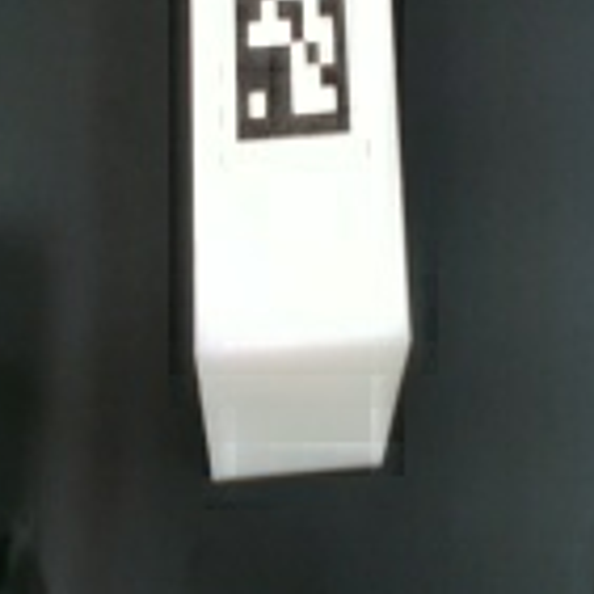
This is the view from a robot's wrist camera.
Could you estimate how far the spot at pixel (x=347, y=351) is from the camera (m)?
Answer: I'd estimate 0.110 m.
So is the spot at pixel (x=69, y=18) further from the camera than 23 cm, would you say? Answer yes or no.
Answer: no
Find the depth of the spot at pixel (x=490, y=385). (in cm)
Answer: Looks like 14.5 cm.
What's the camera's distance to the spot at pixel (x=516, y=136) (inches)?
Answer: The spot at pixel (x=516, y=136) sits about 6.0 in away.
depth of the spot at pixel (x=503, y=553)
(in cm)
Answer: Depth: 14.0 cm.
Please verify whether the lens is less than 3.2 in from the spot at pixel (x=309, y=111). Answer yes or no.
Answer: no
